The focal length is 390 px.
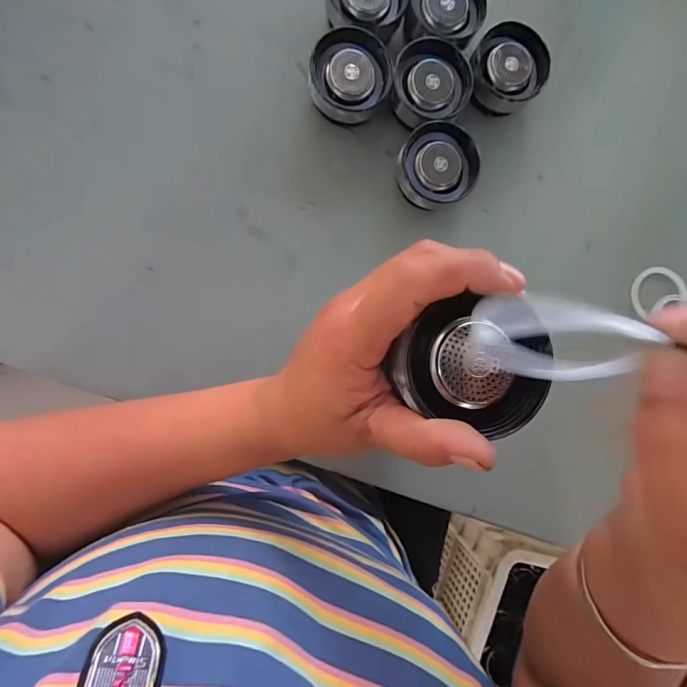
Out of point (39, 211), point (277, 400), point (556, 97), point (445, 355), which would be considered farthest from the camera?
point (556, 97)

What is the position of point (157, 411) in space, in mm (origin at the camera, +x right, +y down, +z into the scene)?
(-112, 40, 236)

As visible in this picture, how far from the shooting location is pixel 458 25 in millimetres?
346

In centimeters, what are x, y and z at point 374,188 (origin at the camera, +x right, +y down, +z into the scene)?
(2.7, -13.6, 34.7)

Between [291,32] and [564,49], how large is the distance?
25.8 cm

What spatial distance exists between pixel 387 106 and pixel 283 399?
0.950 ft

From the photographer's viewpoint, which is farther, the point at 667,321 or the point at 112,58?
the point at 112,58

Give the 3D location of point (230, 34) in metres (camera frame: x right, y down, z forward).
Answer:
(-0.099, -0.271, 0.346)

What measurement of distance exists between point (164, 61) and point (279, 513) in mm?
386

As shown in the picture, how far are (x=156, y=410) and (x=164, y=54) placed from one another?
306 mm

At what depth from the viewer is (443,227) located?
0.365m

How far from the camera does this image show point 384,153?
35.2cm

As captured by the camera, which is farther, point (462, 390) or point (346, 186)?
point (346, 186)

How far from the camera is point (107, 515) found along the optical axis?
238 mm

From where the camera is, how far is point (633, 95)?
38.4 centimetres

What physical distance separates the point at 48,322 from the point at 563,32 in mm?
533

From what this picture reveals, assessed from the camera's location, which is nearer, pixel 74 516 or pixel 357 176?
pixel 74 516

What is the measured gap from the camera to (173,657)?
0.534 feet

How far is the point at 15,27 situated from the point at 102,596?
423 mm

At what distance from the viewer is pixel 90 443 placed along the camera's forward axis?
0.785 feet

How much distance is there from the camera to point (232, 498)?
28.8cm

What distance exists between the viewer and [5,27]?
1.039 feet

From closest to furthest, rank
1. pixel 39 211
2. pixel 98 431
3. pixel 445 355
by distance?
1. pixel 445 355
2. pixel 98 431
3. pixel 39 211
